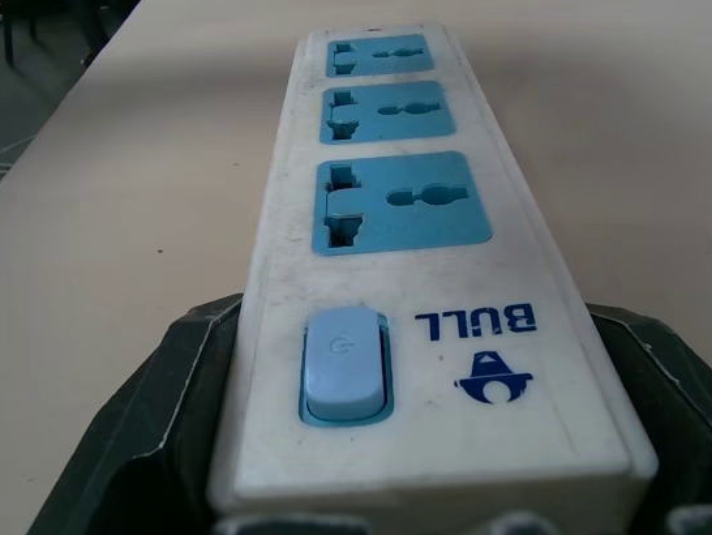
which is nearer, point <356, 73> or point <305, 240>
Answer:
point <305, 240>
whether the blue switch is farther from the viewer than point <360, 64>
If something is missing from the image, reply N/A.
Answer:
no
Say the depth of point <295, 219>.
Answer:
about 9.7cm
